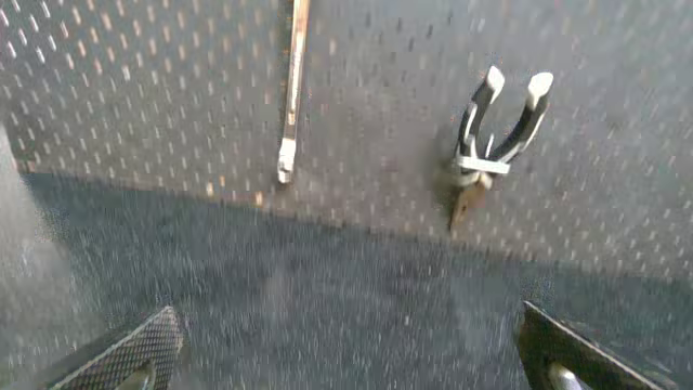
### Please report the distance between the fingertips and the pliers at [475, 165]. Answer in millimeters.
244

### What is the projected distance from the fingertips to the pegboard at [606, 163] along the approach direction in millimeters?
247

### lateral delta fingertips to the pegboard at [606, 163]
Answer in millimeters. Use signs: + is right.
+233

